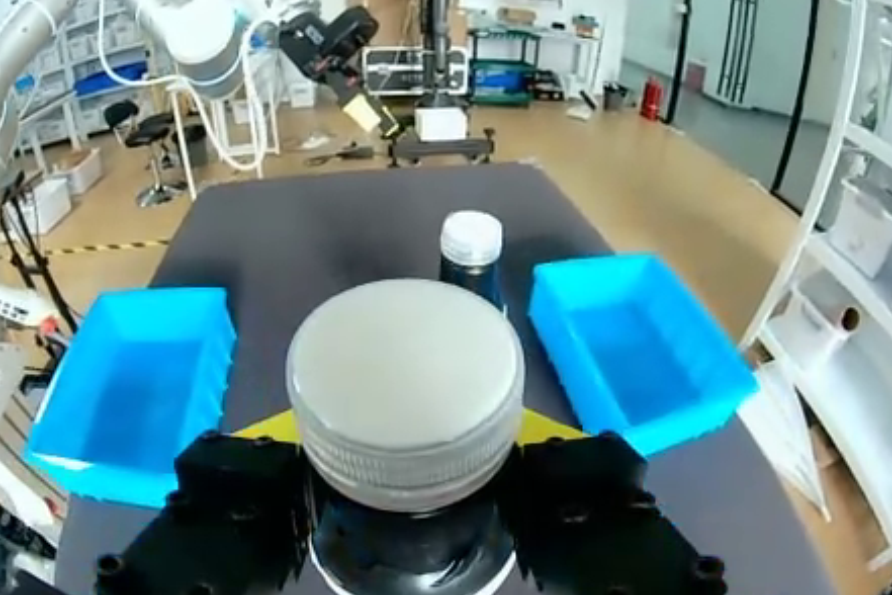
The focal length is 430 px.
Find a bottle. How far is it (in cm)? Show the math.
Position in the image: (474, 233)
Opposite edges: (441, 263), (498, 261)
Apparent size = √((498 - 441)² + (263 - 261)²) = 57 px
Real size ≈ 3.7 cm
Depth = focal length × real size / apparent size = 430 × 3.7 / 57 = 27.9 cm
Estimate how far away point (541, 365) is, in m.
0.43
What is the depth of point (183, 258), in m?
0.56
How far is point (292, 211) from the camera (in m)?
0.68
